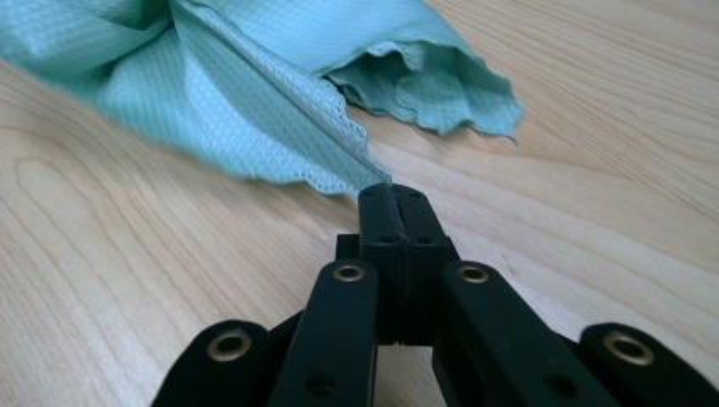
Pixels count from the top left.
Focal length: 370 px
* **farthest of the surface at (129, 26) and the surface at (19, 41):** the surface at (129, 26)
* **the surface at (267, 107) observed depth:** 4.1 inches
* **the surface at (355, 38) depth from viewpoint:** 4.5 inches
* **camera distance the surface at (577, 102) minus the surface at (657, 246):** 1.2 inches
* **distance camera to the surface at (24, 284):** 4.2 inches
